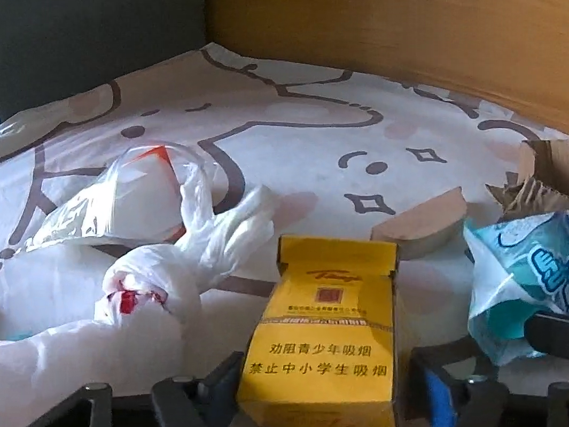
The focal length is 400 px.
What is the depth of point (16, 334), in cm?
15.9
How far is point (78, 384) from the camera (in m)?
0.106
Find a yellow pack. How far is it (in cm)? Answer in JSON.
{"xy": [325, 343], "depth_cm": 13.4}
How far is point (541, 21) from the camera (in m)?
0.326
